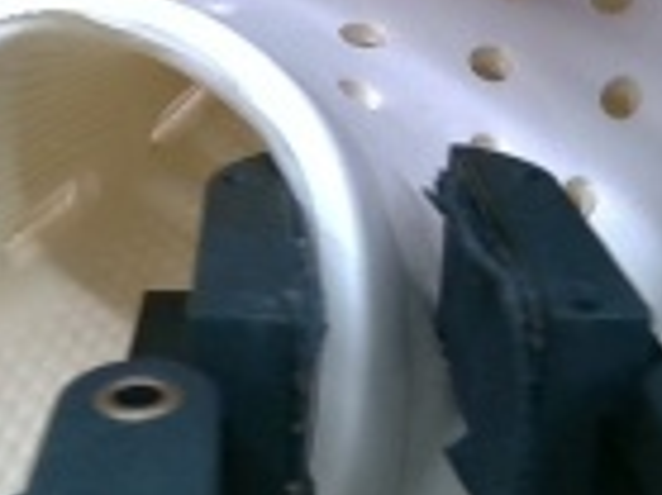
From the lens, pixel 302,240 is about 4 in away.
Between pixel 159,487 and pixel 383,421, the one lying at greater depth is pixel 383,421.
Of pixel 154,478 and pixel 407,392, the more remote from the camera is pixel 407,392.
The camera sees pixel 511,216 at a depth of 4 in.
The range from the camera to pixel 211,354 is 3 in.
